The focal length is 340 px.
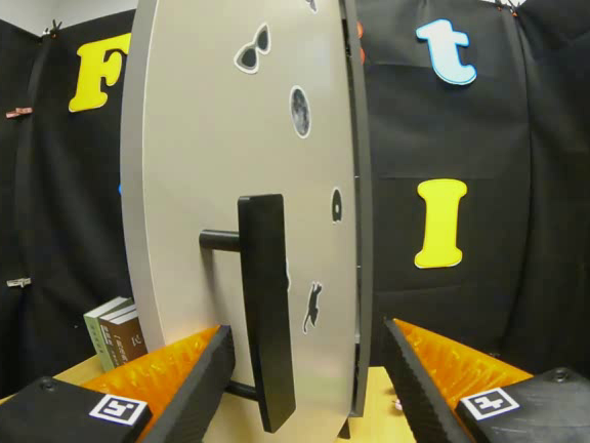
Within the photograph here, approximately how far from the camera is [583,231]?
77.5 centimetres

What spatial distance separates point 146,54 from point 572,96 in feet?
3.969

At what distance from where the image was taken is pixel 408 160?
96.5 centimetres

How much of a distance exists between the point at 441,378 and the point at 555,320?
118.9cm

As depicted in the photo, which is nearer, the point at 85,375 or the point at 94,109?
the point at 85,375

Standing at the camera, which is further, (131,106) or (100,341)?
(100,341)

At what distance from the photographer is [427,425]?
0.080 m

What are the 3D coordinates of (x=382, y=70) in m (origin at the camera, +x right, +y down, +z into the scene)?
(0.274, -0.536, 0.923)

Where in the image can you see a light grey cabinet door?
(215, 142)

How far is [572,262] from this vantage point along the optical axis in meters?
0.816

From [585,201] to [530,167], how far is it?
10.24 inches

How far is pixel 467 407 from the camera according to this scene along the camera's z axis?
0.224 feet

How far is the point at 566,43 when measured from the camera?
2.217ft

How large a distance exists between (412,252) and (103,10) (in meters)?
1.609

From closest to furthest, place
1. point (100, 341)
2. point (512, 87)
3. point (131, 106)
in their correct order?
point (131, 106) → point (100, 341) → point (512, 87)

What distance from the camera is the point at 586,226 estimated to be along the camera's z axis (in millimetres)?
761

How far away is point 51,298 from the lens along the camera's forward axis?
3.286ft

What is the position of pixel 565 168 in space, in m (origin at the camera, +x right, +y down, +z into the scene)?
(0.890, -0.168, 0.827)
